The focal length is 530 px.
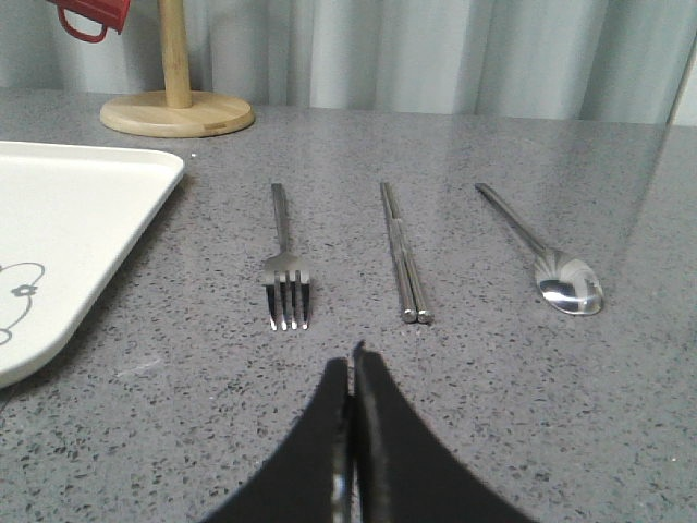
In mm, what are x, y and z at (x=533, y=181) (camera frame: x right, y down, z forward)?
(159, -57, 456)

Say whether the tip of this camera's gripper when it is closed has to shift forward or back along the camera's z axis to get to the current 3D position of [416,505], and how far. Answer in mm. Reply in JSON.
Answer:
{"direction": "back", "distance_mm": 53}

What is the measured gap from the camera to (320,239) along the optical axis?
13.38 inches

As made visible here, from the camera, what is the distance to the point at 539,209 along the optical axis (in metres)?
0.41

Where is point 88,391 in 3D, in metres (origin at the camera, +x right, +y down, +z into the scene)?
(-0.101, 0.056, 0.214)

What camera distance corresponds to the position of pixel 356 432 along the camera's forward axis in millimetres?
90

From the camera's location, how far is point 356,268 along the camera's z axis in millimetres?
311

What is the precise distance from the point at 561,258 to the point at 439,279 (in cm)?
7.4

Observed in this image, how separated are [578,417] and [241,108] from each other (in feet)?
1.46

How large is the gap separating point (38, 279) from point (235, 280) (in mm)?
98

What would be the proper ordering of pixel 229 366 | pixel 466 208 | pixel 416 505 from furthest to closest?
1. pixel 466 208
2. pixel 229 366
3. pixel 416 505

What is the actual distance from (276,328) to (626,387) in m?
0.16

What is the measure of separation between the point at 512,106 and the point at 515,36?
78mm

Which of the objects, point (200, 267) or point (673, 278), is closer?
point (200, 267)

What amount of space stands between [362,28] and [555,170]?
274 mm

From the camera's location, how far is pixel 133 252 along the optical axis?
12.24 inches

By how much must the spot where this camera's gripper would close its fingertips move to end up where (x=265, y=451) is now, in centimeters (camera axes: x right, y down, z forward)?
(-3.2, 4.1, 7.7)

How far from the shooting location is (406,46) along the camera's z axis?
2.025 feet

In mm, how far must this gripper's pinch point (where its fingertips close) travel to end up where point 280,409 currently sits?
104

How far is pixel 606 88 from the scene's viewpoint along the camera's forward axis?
0.65 meters

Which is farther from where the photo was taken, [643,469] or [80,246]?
[80,246]

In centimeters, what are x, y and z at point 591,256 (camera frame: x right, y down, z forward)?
(15.7, 0.5, 34.3)

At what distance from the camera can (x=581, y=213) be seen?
40.4cm

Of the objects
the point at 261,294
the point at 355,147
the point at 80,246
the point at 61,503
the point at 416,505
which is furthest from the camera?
the point at 355,147

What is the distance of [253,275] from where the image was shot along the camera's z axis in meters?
0.30

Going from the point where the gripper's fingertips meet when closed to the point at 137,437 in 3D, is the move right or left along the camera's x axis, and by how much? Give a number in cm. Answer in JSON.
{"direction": "left", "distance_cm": 7.8}
